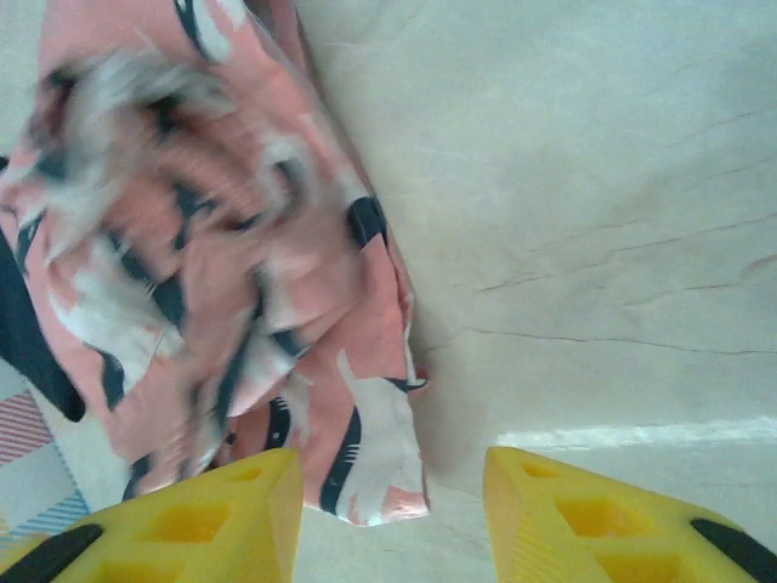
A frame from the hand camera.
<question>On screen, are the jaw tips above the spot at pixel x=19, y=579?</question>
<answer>Yes.</answer>
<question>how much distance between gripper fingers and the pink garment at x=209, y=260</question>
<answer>15.8 cm.</answer>
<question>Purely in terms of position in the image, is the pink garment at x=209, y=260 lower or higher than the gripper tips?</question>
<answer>Higher.</answer>
